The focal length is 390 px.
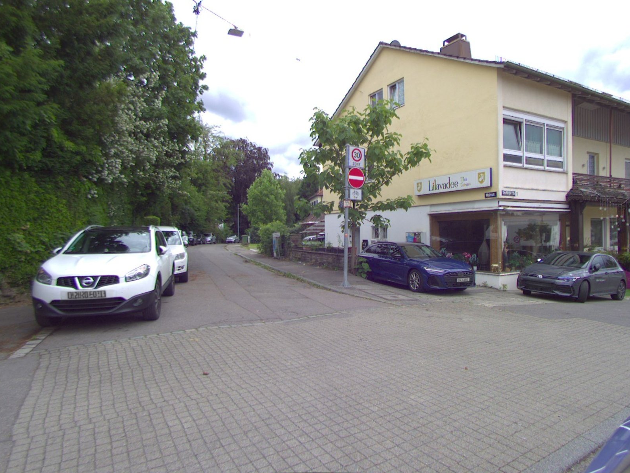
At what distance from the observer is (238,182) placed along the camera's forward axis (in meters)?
78.0

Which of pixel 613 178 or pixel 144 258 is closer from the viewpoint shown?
pixel 144 258

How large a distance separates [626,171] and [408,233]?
13.2 meters

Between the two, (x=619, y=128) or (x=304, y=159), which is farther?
(x=619, y=128)

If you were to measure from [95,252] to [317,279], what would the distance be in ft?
22.4

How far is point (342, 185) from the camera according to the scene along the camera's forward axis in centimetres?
1299

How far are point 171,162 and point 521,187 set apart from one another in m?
12.5

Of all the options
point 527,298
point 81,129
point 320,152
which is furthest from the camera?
point 320,152

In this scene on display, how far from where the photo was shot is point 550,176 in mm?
14145

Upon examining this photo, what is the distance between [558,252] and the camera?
12711mm

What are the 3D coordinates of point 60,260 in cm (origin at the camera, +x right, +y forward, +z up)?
(-401, 621, -36)

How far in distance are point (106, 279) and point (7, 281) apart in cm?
372

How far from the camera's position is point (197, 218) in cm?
4996

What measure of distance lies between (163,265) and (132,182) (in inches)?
293

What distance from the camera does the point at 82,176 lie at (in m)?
10.1

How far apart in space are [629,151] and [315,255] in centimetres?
1744

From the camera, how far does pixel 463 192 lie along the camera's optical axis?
1404 cm

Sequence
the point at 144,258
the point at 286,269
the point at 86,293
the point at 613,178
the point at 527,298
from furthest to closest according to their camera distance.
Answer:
the point at 613,178 > the point at 286,269 > the point at 527,298 > the point at 144,258 > the point at 86,293

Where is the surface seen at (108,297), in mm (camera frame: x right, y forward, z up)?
(-3002, 5724, -848)

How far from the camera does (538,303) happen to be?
9.93m

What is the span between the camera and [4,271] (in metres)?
7.93

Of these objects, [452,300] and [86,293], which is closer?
[86,293]

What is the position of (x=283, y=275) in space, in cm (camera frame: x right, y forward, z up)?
(-111, 1402, -135)
